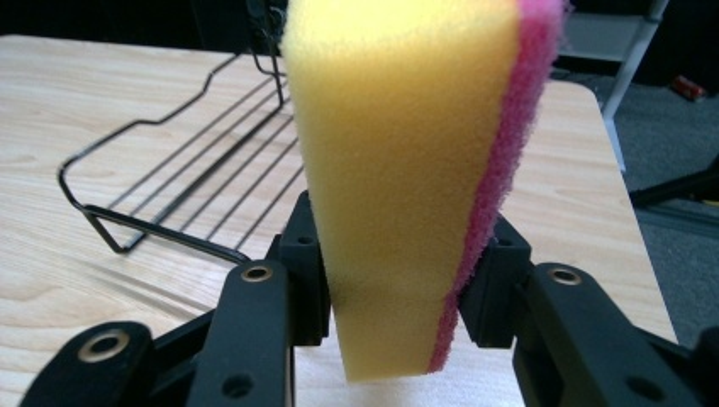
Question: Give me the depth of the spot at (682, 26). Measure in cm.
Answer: 154.8 centimeters

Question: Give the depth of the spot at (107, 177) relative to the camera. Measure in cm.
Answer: 28.5 centimeters

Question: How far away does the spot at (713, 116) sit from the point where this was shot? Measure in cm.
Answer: 149.0 centimeters

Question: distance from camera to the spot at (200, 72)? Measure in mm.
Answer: 421 millimeters

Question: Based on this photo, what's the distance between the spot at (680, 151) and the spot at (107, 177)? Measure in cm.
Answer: 173.2 centimeters

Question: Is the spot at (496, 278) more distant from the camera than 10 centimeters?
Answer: Nope

